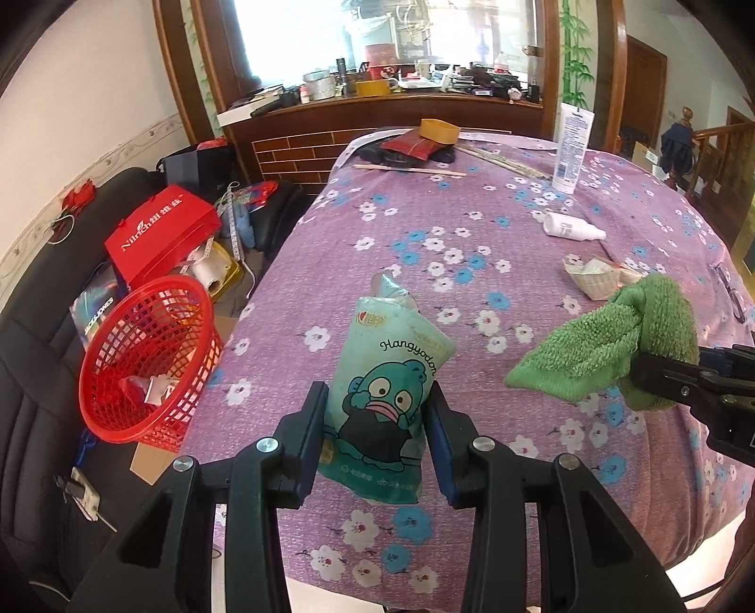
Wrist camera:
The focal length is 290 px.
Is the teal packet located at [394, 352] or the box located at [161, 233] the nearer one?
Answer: The teal packet is the nearer one.
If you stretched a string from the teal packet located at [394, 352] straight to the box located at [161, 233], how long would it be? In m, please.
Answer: The distance is about 0.895 m.
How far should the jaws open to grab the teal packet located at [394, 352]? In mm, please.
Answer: Something like 35 mm.
